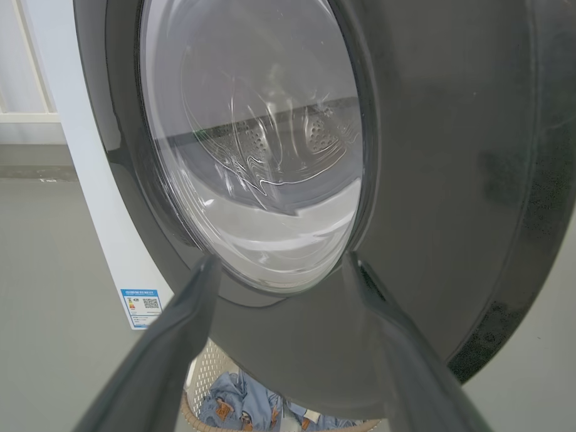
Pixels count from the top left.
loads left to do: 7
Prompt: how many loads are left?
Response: There are 7 loads left.

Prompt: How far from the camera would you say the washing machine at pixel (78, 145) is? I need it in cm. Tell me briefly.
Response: Its depth is about 41.5 cm.

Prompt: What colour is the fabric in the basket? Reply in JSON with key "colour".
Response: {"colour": "light blue"}

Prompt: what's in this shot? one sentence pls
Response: A gripper's two dark fingers point at the round, glass-windowed door of a front-loading washer or dryer, with a basket of fabric below.

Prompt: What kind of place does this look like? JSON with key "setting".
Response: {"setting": "indoor laundry area"}

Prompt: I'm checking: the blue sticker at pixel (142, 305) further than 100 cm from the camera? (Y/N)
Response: N

